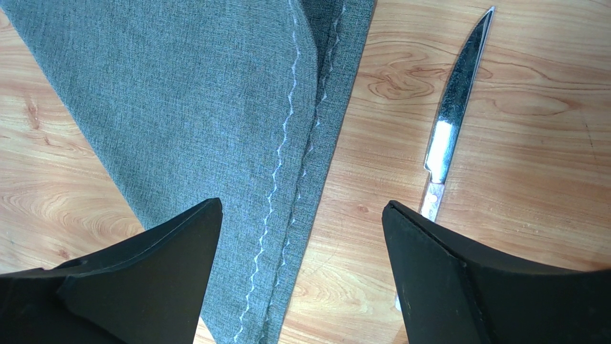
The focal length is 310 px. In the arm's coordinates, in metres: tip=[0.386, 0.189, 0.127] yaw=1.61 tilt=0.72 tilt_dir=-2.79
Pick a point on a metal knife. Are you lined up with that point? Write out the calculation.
Metal knife: at (452, 115)
Spot straight below the gripper: (337, 165)
Offset right in the picture ≈ 0.084 m
Offset up in the picture ≈ 0.040 m
Picture right, in the arm's axes = (cos(yaw), sin(yaw)) = (cos(1.61), sin(1.61)) = (-0.039, 0.999)
Picture up, in the arm's axes = (-sin(yaw), cos(yaw)) = (-0.999, -0.039)
Move = offset right × picture right + offset up × picture up = 0.084 × (-0.039, 0.999) + 0.040 × (-0.999, -0.039) = (-0.043, 0.082) m
Target = tip + move = (0.386, 0.189) + (-0.043, 0.082) = (0.343, 0.271) m
Distance to move = √((-0.043)² + 0.082²) = 0.093 m
Lined up (within 0.02 m)? 0.093 ≥ 0.02, so no
